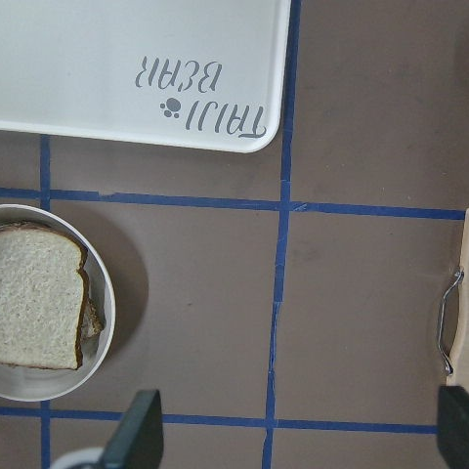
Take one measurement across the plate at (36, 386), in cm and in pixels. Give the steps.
True span ~ 20.0 cm
Edges: (32, 207), (32, 402)
Apparent span = 402 - 207 = 195 px
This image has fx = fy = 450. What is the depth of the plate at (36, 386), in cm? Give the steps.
Depth = focal length * true span / apparent span = 450 * 20.0 / 195 = 46.2 cm
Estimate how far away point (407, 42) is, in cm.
44.9
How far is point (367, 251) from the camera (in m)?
0.475
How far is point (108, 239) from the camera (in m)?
0.470
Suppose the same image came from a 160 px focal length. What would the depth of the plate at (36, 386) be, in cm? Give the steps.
Depth = focal length * true span / apparent span = 160 * 20.0 / 195 = 16.4 cm
